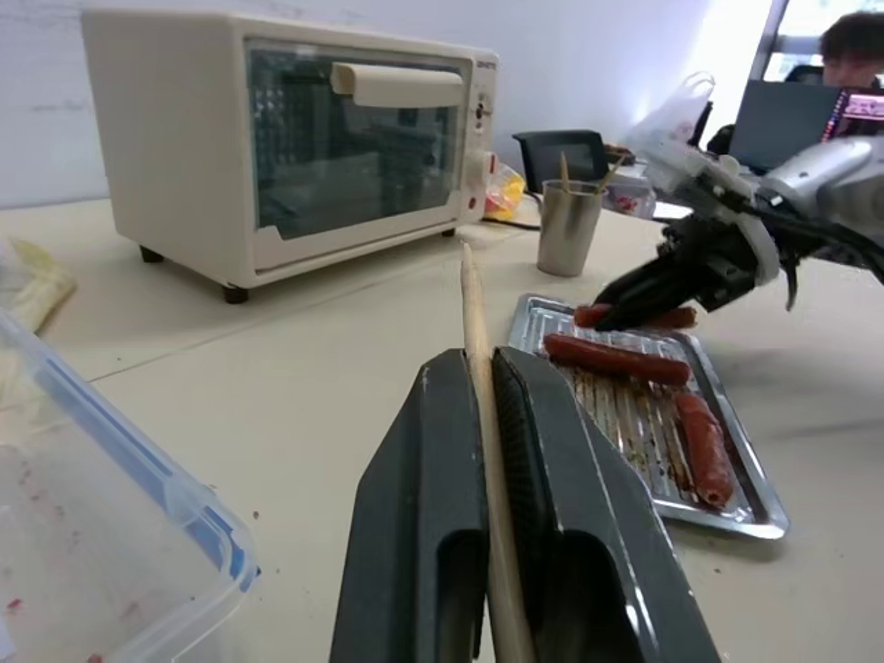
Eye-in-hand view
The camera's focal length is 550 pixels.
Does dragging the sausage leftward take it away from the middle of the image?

no

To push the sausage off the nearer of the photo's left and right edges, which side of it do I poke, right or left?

left

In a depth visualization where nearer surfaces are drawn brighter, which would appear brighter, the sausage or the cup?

the sausage

